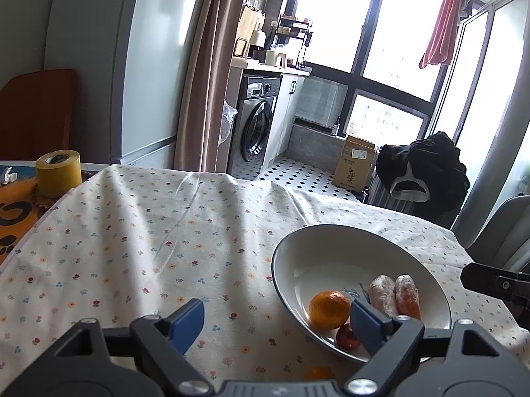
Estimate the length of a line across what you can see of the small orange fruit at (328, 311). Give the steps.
True span ≈ 3.5 cm
Opposite edges: (326, 328), (331, 290)
Span in pixels = √((331 − 326)² + (328 − 290)²) = 38 px
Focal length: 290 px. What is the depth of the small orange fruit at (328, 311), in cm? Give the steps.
Distance from the camera = focal length × true span ÷ span in pixels = 290 × 3.5 ÷ 38 = 26.7 cm
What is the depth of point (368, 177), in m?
2.39
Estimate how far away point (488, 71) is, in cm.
123.0
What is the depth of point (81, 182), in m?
0.38
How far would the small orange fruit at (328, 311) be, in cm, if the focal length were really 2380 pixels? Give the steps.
Distance from the camera = focal length × true span ÷ span in pixels = 2380 × 3.5 ÷ 38 = 219.2 cm
